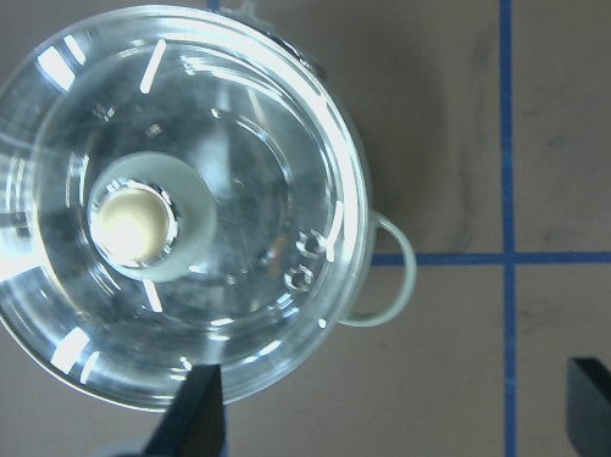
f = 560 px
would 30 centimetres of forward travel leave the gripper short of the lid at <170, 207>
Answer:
No
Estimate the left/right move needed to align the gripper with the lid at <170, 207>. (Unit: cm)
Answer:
left by 11
